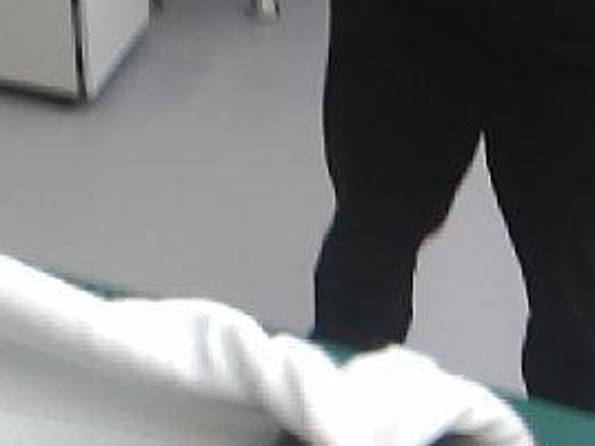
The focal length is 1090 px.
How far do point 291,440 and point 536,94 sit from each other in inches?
40.91

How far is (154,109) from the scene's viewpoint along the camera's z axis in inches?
99.76

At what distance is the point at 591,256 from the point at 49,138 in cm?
150.1

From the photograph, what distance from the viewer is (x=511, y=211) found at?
4.075 ft

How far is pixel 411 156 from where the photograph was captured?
1.249 metres

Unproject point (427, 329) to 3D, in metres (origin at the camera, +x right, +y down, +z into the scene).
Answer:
(0.235, 0.192, 1.973)

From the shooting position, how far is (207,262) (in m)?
2.131

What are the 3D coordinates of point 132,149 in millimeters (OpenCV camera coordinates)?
(-359, -160, 2406)

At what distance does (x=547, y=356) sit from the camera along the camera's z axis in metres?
1.343

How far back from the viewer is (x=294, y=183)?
7.702ft

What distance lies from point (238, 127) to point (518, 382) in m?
0.942

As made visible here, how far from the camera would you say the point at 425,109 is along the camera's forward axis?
47.13 inches

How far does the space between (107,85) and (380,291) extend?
1357 mm

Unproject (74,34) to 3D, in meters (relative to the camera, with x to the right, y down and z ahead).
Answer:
(-0.487, -0.414, 2.426)

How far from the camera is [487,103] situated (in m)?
1.163

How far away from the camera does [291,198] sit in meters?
2.306

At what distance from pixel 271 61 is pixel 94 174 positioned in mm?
622
